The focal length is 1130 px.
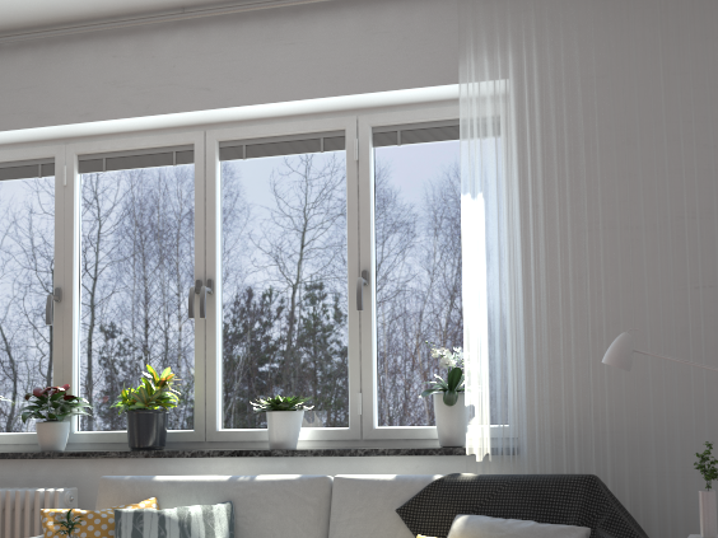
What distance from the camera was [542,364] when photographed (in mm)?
4378

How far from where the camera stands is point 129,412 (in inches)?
201

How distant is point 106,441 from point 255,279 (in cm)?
105

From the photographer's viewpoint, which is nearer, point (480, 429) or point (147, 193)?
point (480, 429)

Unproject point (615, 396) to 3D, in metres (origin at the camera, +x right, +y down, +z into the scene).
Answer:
(0.99, 0.49, 4.27)

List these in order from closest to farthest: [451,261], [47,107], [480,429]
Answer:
[480,429] < [451,261] < [47,107]

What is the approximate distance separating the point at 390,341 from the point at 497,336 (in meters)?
0.65

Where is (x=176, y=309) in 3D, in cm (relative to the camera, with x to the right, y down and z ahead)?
(-85, 19, 537)

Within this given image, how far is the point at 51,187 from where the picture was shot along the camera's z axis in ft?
18.7

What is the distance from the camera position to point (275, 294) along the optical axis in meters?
5.20

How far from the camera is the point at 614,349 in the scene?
12.6 ft

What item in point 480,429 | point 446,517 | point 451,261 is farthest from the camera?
point 451,261

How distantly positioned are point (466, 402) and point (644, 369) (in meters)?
0.73

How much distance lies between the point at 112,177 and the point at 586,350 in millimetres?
2527

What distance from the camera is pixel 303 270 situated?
5.16 metres

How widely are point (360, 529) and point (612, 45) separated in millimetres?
2131

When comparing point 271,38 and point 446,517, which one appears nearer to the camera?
point 446,517

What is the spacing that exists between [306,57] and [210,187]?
79 cm

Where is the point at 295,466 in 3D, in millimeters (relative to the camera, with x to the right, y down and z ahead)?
(-265, 837, 4791)

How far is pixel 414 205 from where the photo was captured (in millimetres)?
5009

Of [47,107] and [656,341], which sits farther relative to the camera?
[47,107]

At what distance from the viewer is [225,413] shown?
5220 millimetres

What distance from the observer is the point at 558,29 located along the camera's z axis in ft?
14.8
